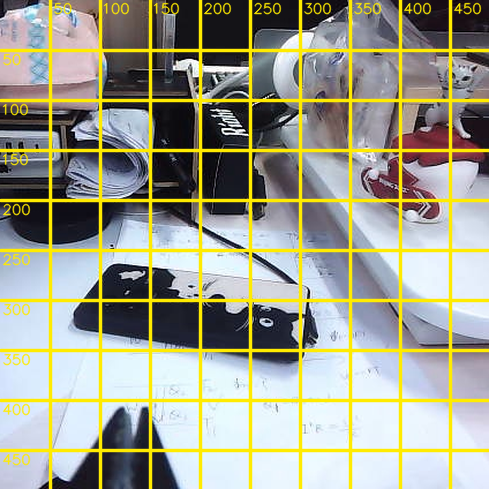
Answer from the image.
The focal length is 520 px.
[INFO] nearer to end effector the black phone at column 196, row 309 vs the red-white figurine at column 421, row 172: the black phone
